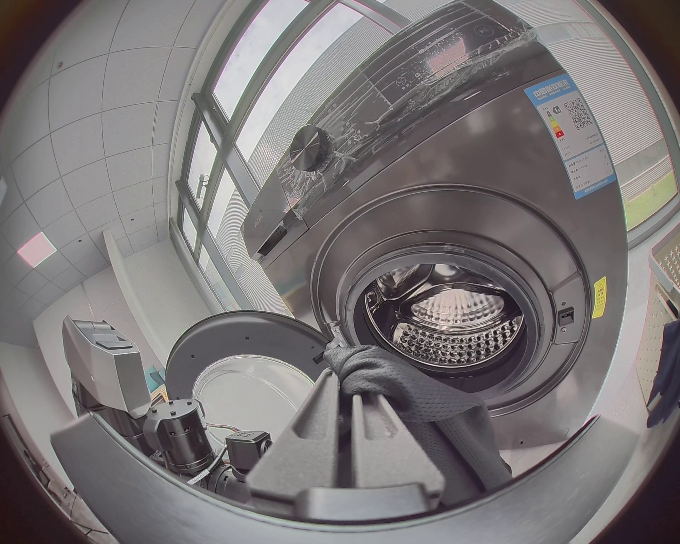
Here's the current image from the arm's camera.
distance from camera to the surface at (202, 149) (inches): 61
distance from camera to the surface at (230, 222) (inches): 74
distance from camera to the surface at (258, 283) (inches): 83
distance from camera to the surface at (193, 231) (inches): 100
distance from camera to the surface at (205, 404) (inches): 11
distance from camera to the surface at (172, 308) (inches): 101
